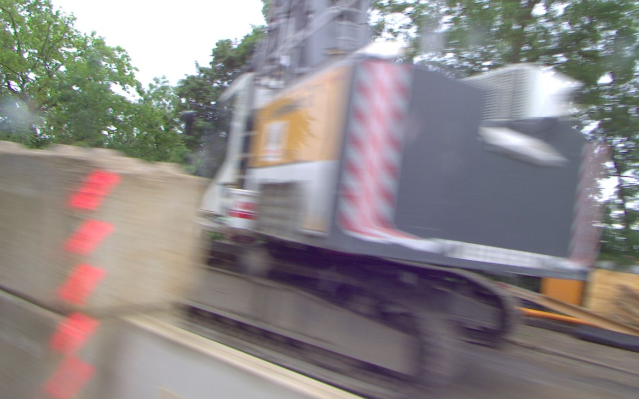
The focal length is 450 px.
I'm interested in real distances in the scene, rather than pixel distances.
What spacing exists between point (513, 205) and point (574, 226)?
92cm

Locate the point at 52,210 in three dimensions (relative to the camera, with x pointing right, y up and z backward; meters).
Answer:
(-1.40, -0.06, -2.50)

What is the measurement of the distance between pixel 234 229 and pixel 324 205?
139 cm

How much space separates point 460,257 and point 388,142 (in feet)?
3.42

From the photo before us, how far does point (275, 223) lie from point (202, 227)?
1.44m

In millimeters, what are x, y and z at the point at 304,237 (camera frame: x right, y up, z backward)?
(-123, -309, -3867)

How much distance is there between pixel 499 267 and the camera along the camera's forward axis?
3.63m

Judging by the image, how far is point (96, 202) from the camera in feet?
7.89

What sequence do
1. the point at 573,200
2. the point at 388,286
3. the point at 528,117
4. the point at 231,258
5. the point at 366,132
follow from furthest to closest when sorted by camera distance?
the point at 231,258 → the point at 528,117 → the point at 573,200 → the point at 388,286 → the point at 366,132

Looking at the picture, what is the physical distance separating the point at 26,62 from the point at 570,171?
3605 cm

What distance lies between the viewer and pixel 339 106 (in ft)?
11.8

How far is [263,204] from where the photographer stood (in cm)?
471

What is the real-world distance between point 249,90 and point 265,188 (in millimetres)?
2016

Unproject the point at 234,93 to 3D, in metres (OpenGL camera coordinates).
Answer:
(-1.25, 1.50, -6.88)

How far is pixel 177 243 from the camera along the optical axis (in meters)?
2.82

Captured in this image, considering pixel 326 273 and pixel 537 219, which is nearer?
pixel 537 219

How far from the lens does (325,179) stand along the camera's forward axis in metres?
3.66

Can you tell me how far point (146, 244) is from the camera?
8.70 feet

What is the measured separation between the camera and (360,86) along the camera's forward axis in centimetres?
337

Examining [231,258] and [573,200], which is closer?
[573,200]

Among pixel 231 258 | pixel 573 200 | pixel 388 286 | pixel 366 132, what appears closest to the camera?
pixel 366 132

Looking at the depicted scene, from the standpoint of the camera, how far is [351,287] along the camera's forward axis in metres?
5.56

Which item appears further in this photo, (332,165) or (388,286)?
(388,286)
